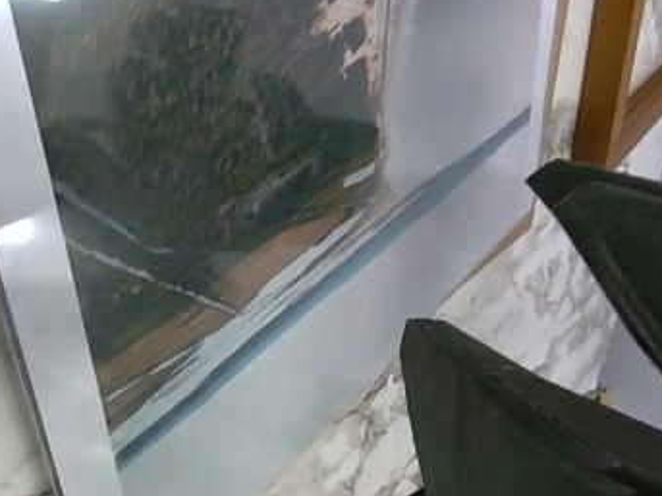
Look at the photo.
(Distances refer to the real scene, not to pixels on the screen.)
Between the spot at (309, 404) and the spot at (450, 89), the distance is 13 centimeters.
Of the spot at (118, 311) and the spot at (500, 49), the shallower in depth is the spot at (118, 311).
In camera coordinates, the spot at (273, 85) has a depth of 20 centimeters.
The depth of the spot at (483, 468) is 11 centimeters.
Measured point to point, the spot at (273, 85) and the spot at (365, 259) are 9 centimeters apart.
